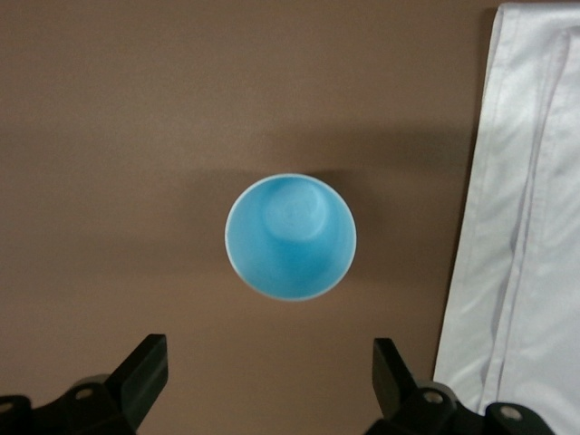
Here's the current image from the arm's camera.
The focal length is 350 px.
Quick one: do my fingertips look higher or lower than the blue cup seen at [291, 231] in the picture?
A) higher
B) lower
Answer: B
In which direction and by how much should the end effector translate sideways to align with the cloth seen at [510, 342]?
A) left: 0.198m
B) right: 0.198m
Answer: B
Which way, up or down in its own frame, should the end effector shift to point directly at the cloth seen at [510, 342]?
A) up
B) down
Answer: B
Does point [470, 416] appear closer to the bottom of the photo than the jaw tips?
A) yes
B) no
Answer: A
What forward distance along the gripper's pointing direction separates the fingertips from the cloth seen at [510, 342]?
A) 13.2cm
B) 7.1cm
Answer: A
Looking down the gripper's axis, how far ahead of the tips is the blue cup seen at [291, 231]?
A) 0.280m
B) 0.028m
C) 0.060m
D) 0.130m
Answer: D
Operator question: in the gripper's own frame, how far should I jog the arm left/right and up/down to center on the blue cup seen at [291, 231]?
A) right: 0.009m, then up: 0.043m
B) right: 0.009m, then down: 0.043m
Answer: A
